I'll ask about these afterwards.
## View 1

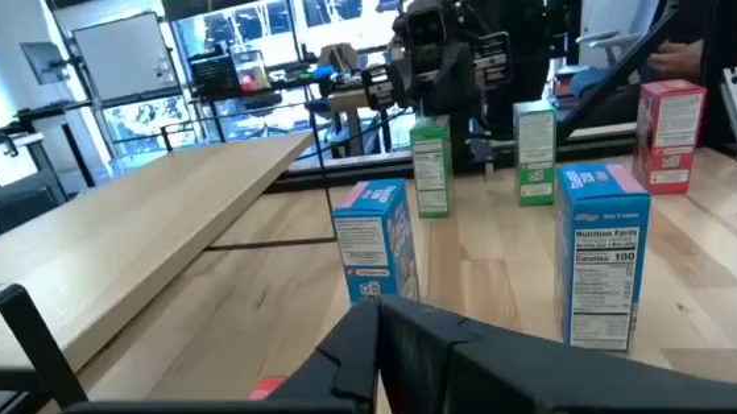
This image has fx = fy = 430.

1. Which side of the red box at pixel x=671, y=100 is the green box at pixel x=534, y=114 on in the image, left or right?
left
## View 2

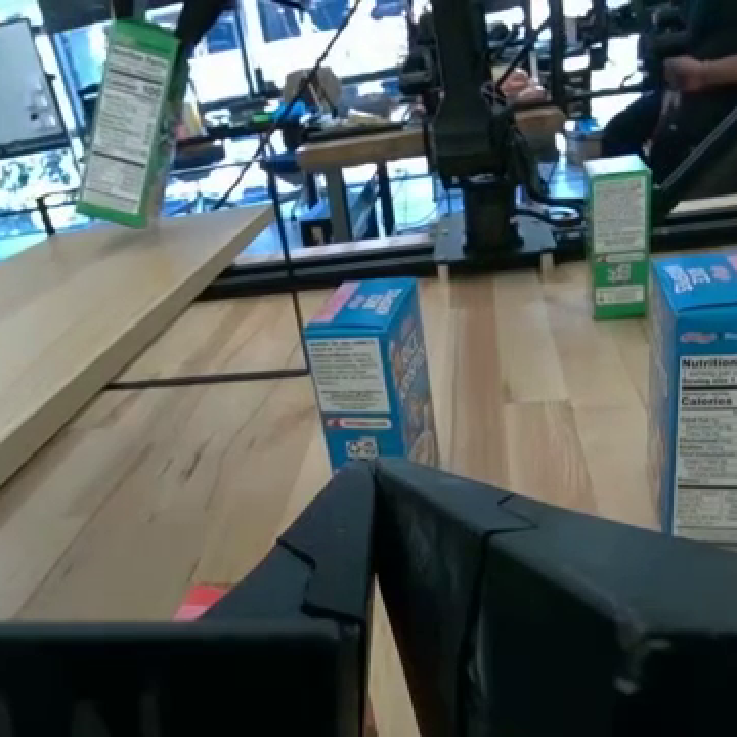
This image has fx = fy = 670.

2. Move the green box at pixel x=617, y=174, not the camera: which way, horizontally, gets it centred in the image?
left
